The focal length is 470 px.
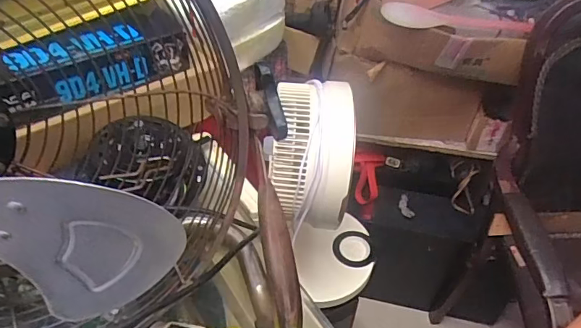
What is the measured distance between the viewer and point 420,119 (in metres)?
1.127

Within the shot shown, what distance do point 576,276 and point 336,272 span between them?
55.6 cm

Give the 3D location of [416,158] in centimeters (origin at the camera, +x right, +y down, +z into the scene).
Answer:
(33.0, -1.3, 122.0)

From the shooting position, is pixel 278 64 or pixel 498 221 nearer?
pixel 278 64

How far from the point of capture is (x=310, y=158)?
0.715m

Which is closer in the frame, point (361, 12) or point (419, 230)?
point (361, 12)

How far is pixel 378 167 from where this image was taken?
126.7 centimetres

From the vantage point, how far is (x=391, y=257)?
50.64 inches

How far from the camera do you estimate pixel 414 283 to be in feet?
4.425

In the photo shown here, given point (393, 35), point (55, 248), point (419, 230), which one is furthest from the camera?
point (419, 230)

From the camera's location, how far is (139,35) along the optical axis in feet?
1.912

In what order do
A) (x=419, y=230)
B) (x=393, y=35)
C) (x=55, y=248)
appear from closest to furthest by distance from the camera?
1. (x=55, y=248)
2. (x=393, y=35)
3. (x=419, y=230)

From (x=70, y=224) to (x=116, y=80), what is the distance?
12.35 inches

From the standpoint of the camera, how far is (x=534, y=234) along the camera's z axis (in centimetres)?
78.8

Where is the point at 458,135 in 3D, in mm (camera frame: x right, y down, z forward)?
(426, -73, 1178)

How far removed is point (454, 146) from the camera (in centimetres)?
116.0

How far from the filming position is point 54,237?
0.308m

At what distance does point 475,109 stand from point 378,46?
31.2cm

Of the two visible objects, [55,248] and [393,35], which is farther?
[393,35]

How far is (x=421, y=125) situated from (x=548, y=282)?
1.624ft

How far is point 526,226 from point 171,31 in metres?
0.648

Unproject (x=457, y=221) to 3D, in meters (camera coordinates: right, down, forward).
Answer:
(0.449, 0.153, 1.250)

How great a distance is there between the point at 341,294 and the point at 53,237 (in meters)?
0.727
